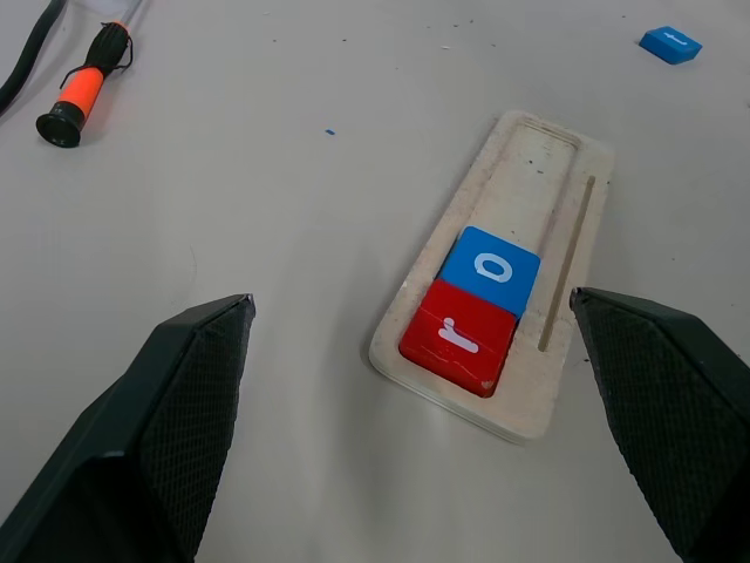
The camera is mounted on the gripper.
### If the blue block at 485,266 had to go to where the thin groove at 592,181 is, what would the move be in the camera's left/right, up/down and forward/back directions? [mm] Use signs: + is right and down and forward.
+62, -43, +45

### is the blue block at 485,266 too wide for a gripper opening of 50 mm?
no

